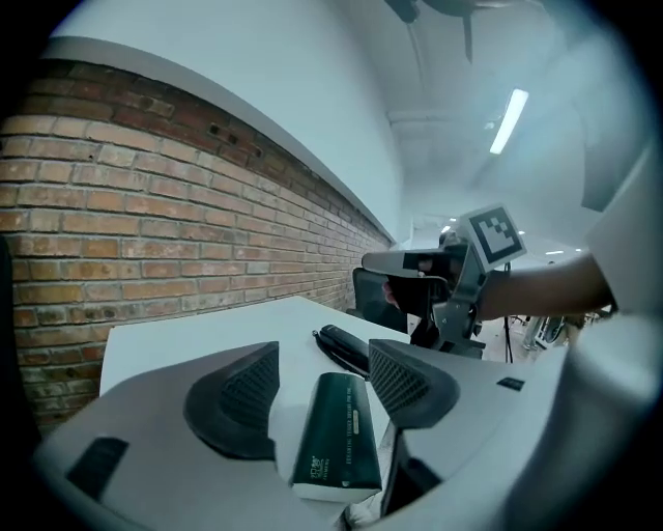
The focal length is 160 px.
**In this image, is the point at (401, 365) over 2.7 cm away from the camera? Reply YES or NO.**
YES

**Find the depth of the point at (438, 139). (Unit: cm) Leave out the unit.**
172.4

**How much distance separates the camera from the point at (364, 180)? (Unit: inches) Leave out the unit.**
41.3

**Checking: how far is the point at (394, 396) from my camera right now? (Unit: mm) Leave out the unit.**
63

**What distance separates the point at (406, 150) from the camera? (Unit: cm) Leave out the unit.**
220.4

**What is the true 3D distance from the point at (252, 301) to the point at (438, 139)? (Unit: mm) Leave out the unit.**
3147

